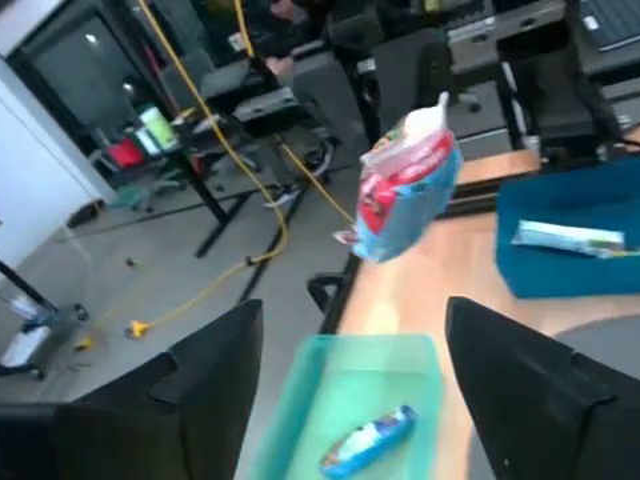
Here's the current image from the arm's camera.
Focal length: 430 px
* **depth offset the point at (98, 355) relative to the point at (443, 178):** 8.7 ft
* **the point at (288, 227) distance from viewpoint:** 9.8 ft
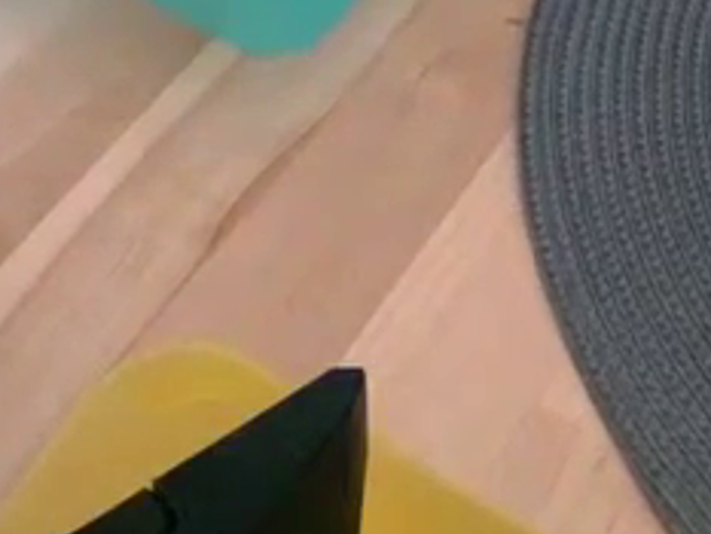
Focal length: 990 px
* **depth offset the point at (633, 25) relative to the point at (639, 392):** 0.2 ft
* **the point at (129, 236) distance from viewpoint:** 0.9 ft
